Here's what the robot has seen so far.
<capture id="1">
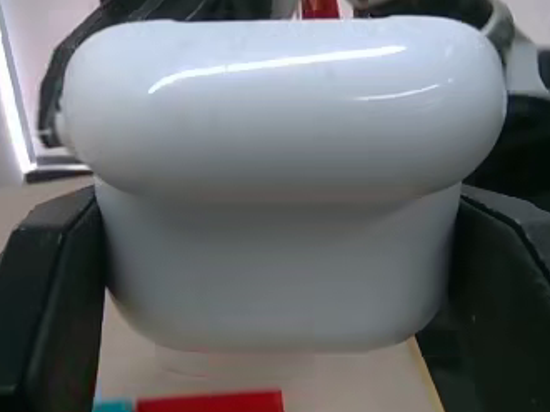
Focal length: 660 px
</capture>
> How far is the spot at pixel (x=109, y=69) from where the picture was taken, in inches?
3.0
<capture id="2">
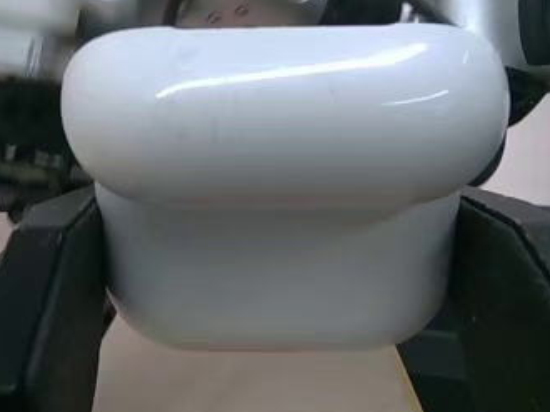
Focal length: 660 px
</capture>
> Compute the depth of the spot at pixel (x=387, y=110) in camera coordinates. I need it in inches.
2.9
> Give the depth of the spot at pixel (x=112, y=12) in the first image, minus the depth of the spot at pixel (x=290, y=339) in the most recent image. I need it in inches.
4.2
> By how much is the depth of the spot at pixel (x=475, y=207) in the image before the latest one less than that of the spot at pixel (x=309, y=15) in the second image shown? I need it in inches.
7.0
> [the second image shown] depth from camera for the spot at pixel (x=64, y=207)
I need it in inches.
3.5
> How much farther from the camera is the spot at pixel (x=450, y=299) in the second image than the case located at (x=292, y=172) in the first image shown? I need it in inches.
1.0
